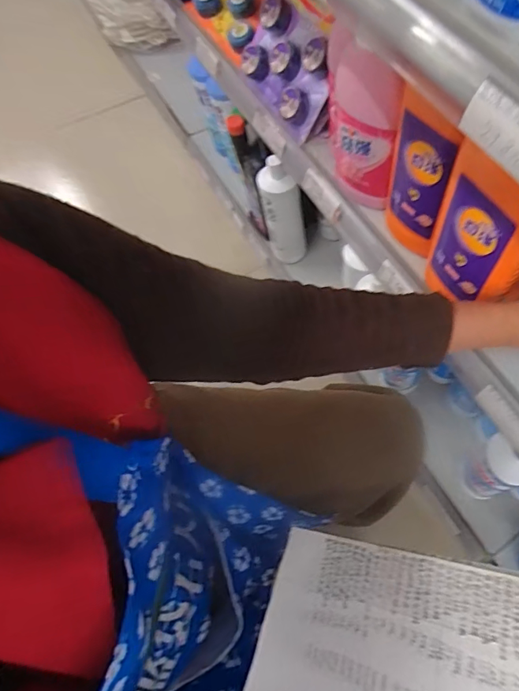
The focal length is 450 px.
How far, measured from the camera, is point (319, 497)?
49.6 centimetres

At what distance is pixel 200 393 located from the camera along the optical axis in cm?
57.3

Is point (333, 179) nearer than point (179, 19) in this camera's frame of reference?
Yes

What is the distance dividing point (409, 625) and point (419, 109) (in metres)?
0.451

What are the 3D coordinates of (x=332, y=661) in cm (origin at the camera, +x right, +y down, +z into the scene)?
(6.6, 25.1, 37.6)

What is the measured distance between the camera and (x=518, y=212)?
321 millimetres

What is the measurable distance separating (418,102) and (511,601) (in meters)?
0.434

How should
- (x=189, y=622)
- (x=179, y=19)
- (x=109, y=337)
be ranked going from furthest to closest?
(x=179, y=19), (x=189, y=622), (x=109, y=337)

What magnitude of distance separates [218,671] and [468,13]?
59.6 cm

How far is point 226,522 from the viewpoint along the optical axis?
51.6 cm

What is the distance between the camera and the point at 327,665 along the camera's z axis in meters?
0.377

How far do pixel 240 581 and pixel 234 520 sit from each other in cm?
6.2

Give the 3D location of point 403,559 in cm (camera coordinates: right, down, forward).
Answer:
(12.9, 18.1, 38.1)

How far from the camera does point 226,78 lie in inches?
29.95

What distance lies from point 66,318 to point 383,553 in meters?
0.324

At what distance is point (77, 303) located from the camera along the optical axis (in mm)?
231

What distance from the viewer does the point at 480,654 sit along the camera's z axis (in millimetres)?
313

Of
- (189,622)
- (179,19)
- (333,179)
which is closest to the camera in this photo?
(189,622)

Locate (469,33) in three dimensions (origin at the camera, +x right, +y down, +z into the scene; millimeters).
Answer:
(143, -212, 266)

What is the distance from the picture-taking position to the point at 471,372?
479 mm

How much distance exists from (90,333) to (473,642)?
1.098 ft
